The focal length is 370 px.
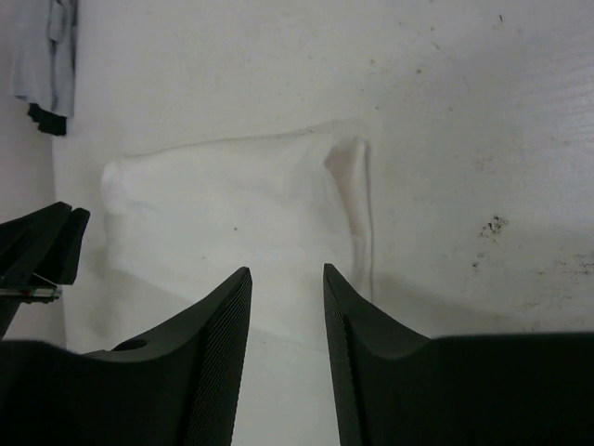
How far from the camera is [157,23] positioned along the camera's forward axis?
33.7 cm

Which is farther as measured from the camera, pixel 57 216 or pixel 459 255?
pixel 57 216

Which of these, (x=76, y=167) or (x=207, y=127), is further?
(x=76, y=167)

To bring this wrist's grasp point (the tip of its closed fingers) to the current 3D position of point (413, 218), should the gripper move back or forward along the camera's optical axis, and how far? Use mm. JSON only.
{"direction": "forward", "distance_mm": 20}

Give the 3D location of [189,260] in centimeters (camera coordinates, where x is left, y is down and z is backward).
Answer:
(9.5, 3.0, -31.7)

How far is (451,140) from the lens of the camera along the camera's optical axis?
15.5 centimetres

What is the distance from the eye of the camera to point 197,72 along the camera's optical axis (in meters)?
0.293

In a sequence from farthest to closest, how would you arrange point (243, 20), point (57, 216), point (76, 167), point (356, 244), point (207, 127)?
point (76, 167)
point (57, 216)
point (207, 127)
point (243, 20)
point (356, 244)

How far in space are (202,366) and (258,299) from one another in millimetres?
177

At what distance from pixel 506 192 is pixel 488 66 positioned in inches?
1.98

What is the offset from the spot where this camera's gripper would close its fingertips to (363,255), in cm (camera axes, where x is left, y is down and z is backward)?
(-3.9, -0.4, -4.1)

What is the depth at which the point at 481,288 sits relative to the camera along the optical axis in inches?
5.90

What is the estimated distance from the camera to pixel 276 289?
0.786 feet

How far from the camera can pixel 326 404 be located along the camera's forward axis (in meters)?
0.215

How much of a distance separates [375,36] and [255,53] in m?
0.094

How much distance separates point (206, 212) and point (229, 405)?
20.7 cm

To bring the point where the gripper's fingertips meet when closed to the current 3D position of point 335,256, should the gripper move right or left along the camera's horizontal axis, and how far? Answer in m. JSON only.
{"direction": "right", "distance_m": 0.025}

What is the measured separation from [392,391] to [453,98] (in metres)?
0.139

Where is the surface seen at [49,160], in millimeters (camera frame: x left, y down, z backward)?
(481, -127, -697)

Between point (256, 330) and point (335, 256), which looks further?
point (256, 330)

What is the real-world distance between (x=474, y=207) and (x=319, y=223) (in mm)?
86

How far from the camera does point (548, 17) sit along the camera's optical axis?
12.8 centimetres

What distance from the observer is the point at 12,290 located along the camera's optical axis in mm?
317

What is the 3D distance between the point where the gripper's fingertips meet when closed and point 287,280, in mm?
84

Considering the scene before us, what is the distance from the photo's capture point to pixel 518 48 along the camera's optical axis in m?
0.135

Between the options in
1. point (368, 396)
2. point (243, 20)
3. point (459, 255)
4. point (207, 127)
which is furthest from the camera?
point (207, 127)

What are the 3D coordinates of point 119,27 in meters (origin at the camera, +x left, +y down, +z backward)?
(0.200, -0.221, -0.402)
